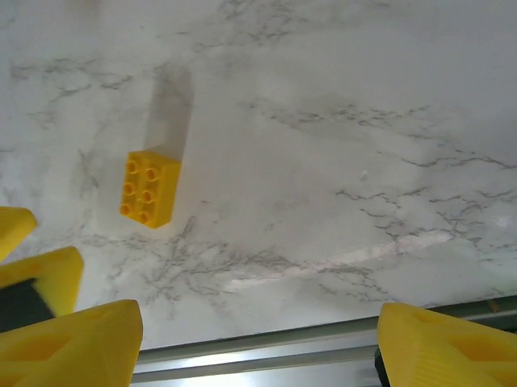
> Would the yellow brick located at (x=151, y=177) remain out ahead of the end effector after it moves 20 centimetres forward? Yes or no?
No.
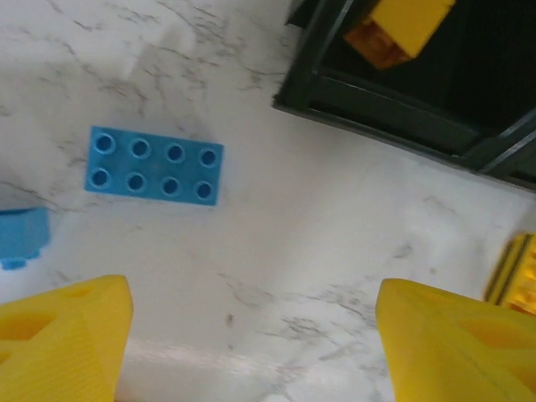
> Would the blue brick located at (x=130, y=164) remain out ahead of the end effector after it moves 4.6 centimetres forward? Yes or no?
Yes.
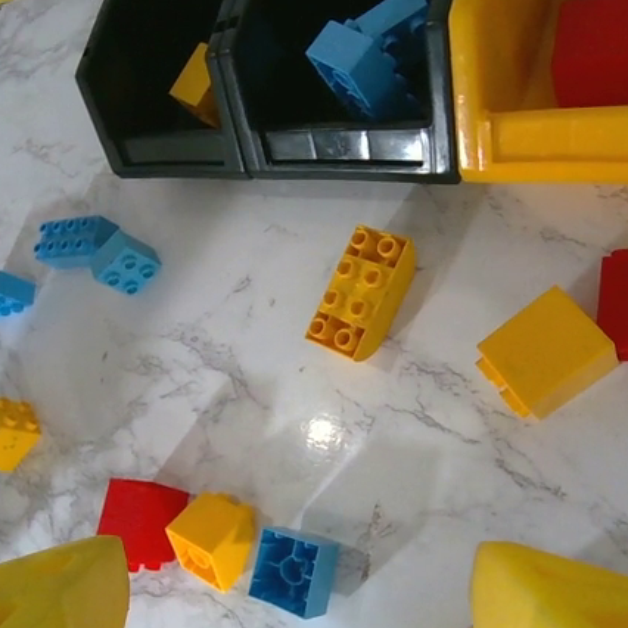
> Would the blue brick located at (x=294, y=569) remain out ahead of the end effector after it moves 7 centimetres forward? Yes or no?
Yes.
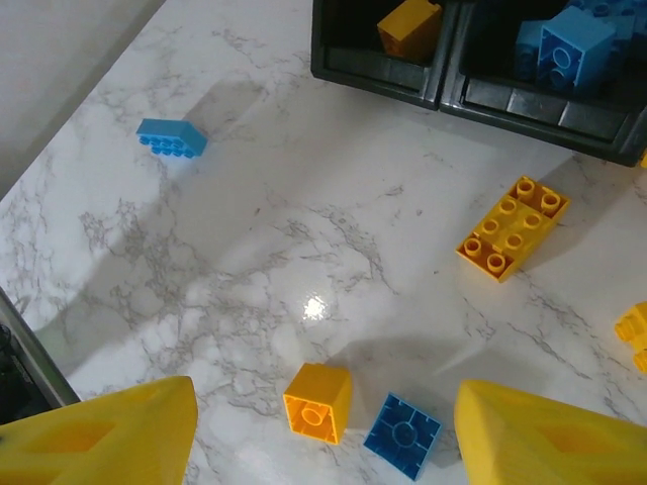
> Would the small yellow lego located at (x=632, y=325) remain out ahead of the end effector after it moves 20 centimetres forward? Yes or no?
No.
